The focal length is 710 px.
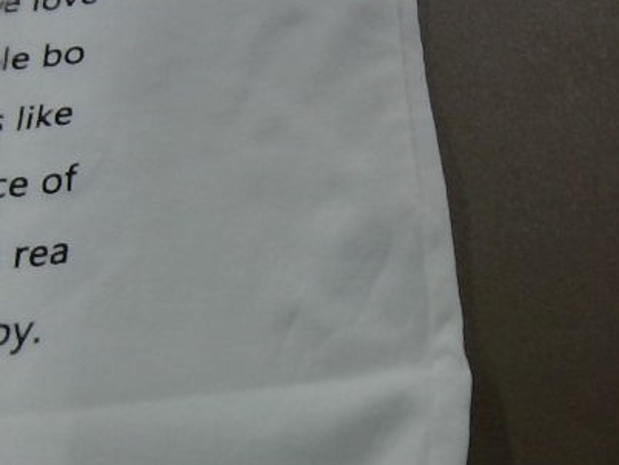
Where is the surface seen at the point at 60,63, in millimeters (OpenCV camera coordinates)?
(-79, -53, 231)

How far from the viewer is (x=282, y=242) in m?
0.192

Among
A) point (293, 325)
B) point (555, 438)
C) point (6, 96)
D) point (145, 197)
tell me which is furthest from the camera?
point (6, 96)

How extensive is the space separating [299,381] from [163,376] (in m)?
0.036

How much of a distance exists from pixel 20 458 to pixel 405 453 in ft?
0.324

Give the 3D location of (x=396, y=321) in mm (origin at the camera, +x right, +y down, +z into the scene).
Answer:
(22, 22, 177)

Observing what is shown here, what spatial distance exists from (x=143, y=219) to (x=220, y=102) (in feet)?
0.136

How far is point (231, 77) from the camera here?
0.708 ft

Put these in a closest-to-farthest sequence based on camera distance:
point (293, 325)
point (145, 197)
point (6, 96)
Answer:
point (293, 325)
point (145, 197)
point (6, 96)

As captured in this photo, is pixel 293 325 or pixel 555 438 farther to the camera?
pixel 293 325

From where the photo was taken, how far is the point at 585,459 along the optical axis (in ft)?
0.521

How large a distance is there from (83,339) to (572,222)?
0.132 metres

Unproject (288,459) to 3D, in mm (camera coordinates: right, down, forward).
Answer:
(-5, 55, 171)

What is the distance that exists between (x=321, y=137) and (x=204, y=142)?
3.5cm

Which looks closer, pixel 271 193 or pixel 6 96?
pixel 271 193

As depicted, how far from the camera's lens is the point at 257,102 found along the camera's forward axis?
21.1 cm

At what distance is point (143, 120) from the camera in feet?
0.711

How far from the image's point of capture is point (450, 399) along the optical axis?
0.168 m

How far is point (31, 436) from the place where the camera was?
7.36 inches

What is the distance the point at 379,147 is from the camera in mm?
197

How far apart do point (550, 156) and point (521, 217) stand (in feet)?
0.064

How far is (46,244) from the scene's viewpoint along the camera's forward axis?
208mm

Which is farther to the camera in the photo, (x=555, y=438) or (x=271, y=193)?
(x=271, y=193)
